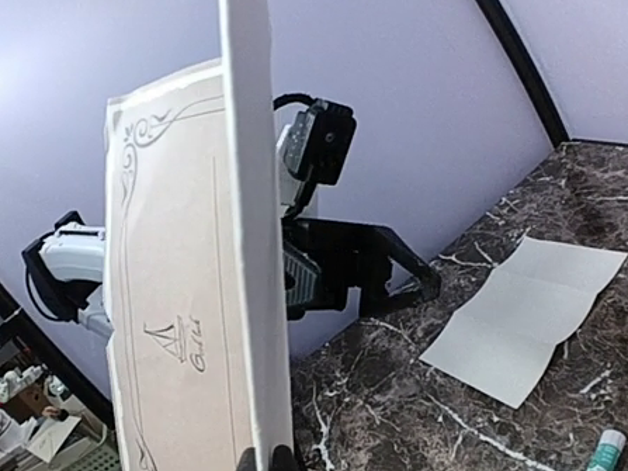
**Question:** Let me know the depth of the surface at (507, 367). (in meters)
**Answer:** 0.518 meters

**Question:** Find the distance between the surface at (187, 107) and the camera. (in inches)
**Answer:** 6.4 inches

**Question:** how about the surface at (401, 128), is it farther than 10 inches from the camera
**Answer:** Yes

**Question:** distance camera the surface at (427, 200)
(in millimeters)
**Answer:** 839 millimeters

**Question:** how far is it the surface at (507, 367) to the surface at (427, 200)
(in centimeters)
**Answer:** 38.7 centimeters

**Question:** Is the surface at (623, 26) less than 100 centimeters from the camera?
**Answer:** Yes

